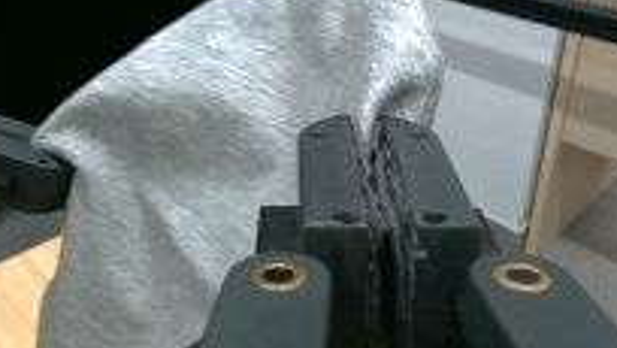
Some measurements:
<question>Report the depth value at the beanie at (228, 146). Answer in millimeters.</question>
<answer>Maybe 182 millimeters.</answer>
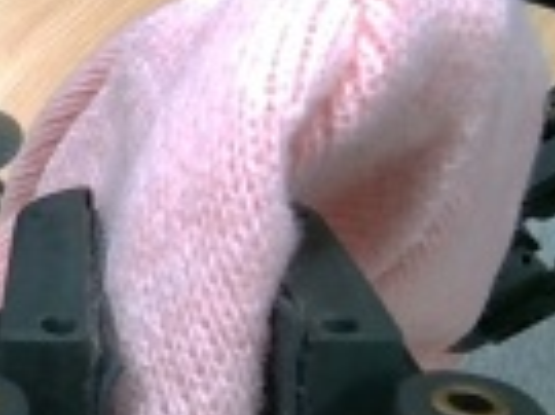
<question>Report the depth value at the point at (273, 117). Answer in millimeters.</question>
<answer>Maybe 94 millimeters.</answer>
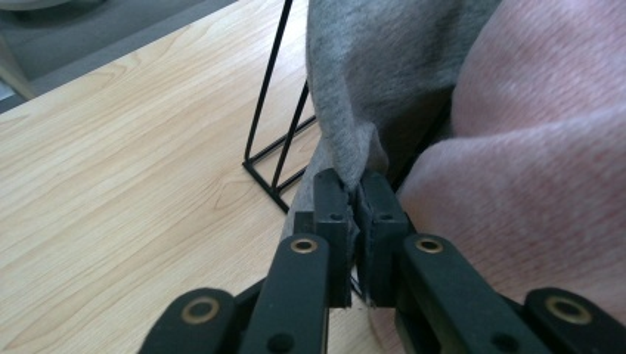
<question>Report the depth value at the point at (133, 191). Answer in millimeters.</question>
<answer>Maybe 212 millimeters.</answer>
